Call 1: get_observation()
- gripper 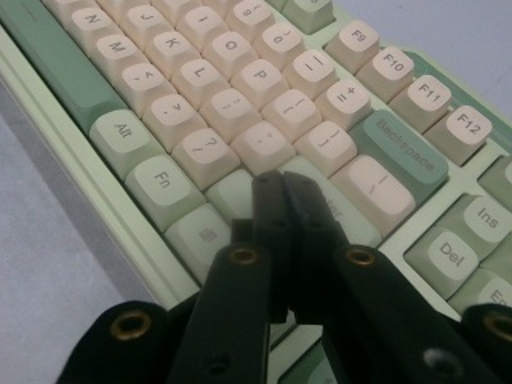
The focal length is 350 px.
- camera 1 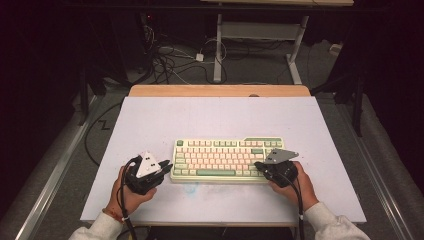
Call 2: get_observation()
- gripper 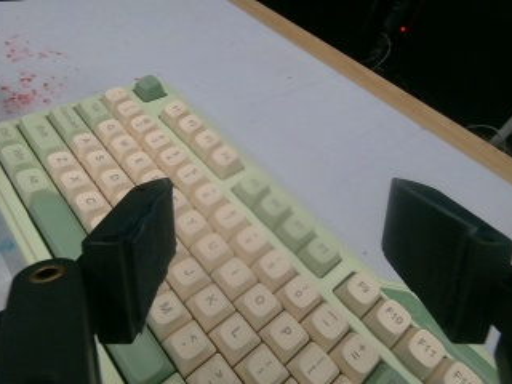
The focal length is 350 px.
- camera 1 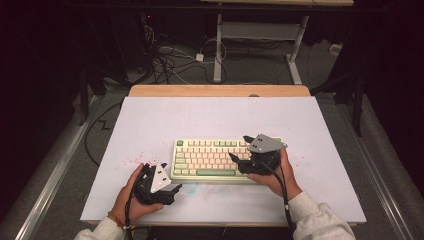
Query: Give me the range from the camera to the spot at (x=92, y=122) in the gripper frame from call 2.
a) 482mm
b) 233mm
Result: b
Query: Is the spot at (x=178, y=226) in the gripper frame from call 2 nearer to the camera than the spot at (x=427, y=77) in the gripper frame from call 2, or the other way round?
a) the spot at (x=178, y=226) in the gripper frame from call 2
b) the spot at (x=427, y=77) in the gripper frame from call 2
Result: a
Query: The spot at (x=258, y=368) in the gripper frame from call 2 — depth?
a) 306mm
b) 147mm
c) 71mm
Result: b
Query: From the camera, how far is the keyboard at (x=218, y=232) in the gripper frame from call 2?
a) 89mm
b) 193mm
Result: b
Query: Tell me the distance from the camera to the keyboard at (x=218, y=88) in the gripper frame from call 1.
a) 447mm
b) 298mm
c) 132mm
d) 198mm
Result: c
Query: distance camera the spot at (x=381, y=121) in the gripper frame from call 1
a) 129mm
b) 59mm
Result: a
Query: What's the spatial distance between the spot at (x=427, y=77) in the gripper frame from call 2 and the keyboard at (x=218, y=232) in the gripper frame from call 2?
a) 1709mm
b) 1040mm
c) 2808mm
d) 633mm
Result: a
